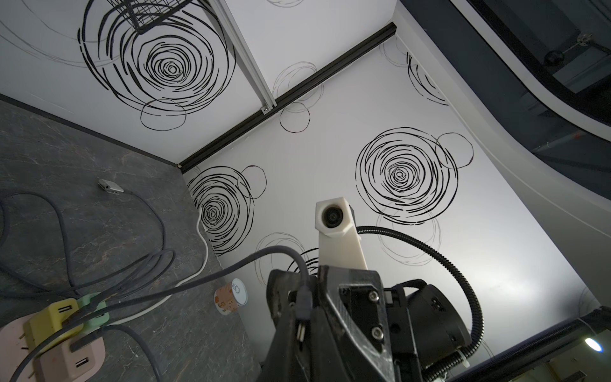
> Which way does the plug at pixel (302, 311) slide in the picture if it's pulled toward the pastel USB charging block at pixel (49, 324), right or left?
left
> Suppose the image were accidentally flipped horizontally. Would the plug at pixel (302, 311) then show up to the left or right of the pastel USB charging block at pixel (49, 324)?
left
